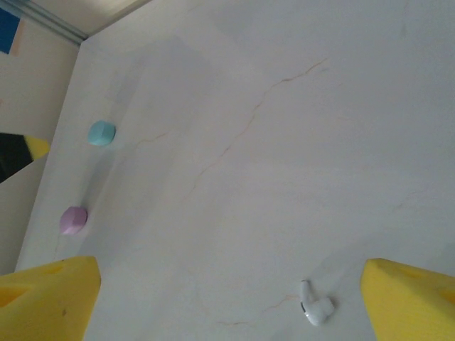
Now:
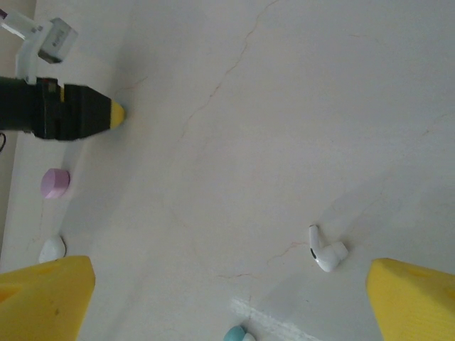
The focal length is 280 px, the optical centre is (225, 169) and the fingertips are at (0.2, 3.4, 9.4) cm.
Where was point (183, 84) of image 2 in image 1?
[197, 143]
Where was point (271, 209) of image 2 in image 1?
[269, 263]
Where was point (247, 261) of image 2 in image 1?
[244, 309]
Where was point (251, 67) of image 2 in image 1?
[257, 135]
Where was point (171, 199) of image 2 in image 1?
[179, 245]
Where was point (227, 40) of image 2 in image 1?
[237, 110]
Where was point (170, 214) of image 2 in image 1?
[177, 259]
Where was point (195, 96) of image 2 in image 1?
[207, 155]
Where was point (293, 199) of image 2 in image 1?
[288, 254]
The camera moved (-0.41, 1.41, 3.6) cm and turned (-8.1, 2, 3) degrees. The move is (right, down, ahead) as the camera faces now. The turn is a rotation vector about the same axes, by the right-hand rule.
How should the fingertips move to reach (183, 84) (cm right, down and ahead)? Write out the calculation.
In image 1: (197, 143)
Lens distortion: small
Without the rotation = (197, 143) rotated by (8.1, -2, -3) degrees = (184, 104)
Parallax in y = 104 − 84 = 20 px
Pixels from centre = 104 − 169 = -65 px
Depth = (focal length × move down − pixels from centre × move ahead) / parallax = (280 × 1.41 − (-65) × 3.6) / 20 = (394.8 − (-234)) / 20 = 628.8 / 20 = 31.4 cm
Right of the camera = (x − centre x) × depth / focal length = (183 − 225) × 31.4 / 280 = -4.7 cm
Down from the camera = (y − centre y) × depth / focal length = (84 − 169) × 31.4 / 280 = -9.5 cm
Offset = (right, down, depth) − fingertips = (-4.7, -9.5, 31.4) − (0.2, 3.4, 9.4) = (-4.9, -12.9, 22.0) cm
Between the fingers? no
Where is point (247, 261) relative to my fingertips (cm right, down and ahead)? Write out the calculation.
In image 1: (244, 309)
Lens distortion: small
Without the rotation = (244, 309) rotated by (8.1, -2, -3) degrees = (239, 261)
Parallax in x = 239 − 247 = -8 px, too small to triangulate
Depth ≈ 23.9 cm
Right of the camera = (x − centre x) × depth / focal length = (247 − 225) × 23.9 / 280 = 1.9 cm
Down from the camera = (y − centre y) × depth / focal length = (261 − 169) × 23.9 / 280 = 7.9 cm
Offset = (right, down, depth) − fingertips = (1.9, 7.9, 23.9) − (0.2, 3.4, 9.4) = (1.7, 4.5, 14.5) cm
Between the fingers? no
